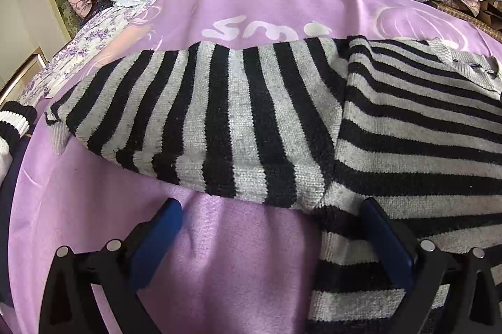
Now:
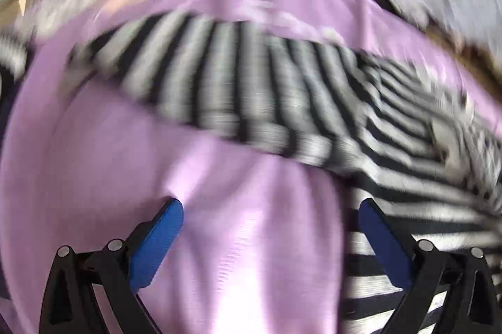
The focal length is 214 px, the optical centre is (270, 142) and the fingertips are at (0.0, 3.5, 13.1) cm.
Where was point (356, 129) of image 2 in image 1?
[330, 144]
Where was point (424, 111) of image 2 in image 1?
[446, 92]
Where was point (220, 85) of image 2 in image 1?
[166, 120]
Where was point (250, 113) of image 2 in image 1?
[190, 146]
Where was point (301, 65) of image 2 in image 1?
[262, 74]
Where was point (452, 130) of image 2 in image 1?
[487, 107]
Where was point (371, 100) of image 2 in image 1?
[357, 96]
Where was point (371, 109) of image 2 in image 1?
[356, 109]
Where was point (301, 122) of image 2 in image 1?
[248, 149]
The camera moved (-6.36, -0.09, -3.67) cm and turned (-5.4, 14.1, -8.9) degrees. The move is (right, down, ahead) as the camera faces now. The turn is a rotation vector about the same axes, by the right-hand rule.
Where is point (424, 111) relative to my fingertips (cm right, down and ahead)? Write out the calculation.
In image 1: (446, 92)
Lens distortion: large, but it mostly cancels out here
Without the rotation = (446, 92) rotated by (5.4, -14.1, 8.9) degrees = (380, 100)
Disparity in x = 380 - 424 = -44 px
Pixels from centre = 380 - 270 = 110 px
Depth = (focal length * move right - pixels from centre * move ahead) / disparity = (214 * (-6.36) - 110 * (-3.67)) / (-44) = (-1361.04 - (-403.7)) / (-44) = -957.34 / (-44) = 21.8 cm
Right of the camera: about 19.6 cm
Down from the camera: about -3.9 cm
Offset = (right, down, depth) - fingertips = (19.6, -3.9, 21.8) - (0.0, 3.5, 13.1) = (19.6, -7.4, 8.7) cm
Between the fingers? no
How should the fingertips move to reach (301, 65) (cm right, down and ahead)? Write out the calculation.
In image 1: (262, 74)
Lens distortion: small
Without the rotation = (262, 74) rotated by (5.4, -14.1, 8.9) degrees = (220, 43)
Disparity in x = 220 - 301 = -81 px
Pixels from centre = 220 - 270 = -50 px
Depth = (focal length * move right - pixels from centre * move ahead) / disparity = (214 * (-6.36) - (-50) * (-3.67)) / (-81) = (-1361.04 - 183.5) / (-81) = -1544.54 / (-81) = 19.1 cm
Right of the camera: about 2.9 cm
Down from the camera: about -7.2 cm
Offset = (right, down, depth) - fingertips = (2.9, -7.2, 19.1) - (0.0, 3.5, 13.1) = (2.9, -10.7, 6.0) cm
Between the fingers? no
